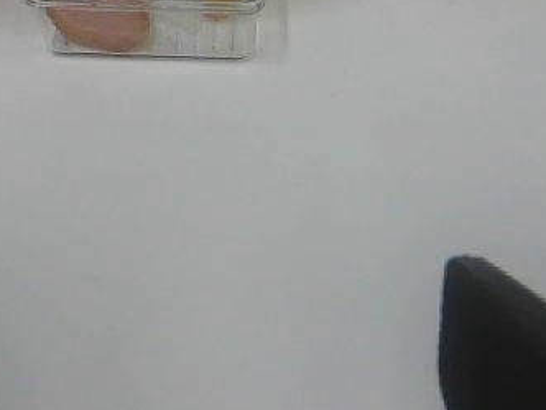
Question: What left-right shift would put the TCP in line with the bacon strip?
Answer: Left 3.9 centimeters

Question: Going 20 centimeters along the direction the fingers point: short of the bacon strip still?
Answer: Yes

